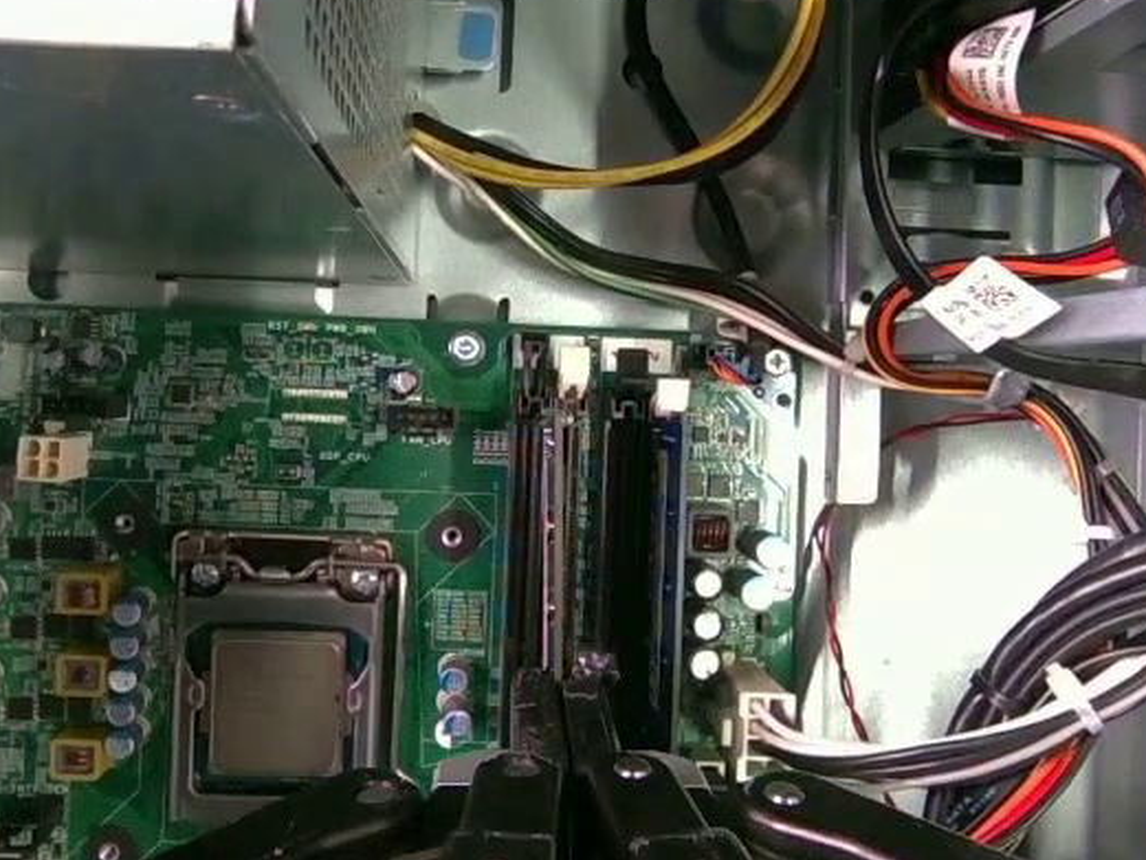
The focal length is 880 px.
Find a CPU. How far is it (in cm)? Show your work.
Location: (278, 704)
Edges: (277, 630), (277, 781)
Span in pixels = 781 − 630 = 151 px
Actual span ≈ 3.4 cm
Depth = focal length × actual span / span in pixels = 880 × 3.4 / 151 = 19.8 cm
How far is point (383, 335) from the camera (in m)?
0.203
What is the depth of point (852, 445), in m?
0.211
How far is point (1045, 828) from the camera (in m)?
0.223
